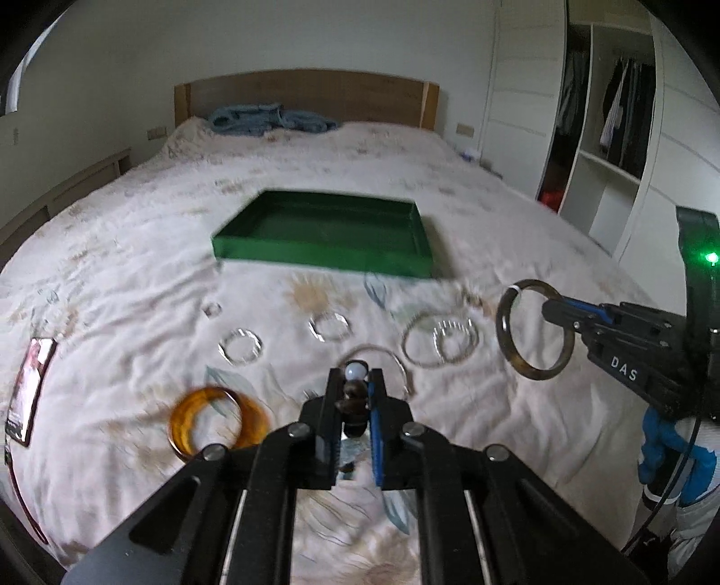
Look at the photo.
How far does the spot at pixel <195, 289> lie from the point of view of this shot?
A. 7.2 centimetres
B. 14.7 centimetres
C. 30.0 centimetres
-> C
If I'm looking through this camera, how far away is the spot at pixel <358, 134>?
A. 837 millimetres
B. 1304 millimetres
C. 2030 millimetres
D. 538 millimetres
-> B
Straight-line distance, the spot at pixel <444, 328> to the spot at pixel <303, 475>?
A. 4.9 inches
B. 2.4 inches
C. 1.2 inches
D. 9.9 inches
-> D
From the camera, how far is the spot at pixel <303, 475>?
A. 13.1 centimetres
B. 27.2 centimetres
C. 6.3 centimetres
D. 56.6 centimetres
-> C
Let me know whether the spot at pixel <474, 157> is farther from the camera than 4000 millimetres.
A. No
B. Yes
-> A
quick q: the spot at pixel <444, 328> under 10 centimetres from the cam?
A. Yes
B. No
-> B
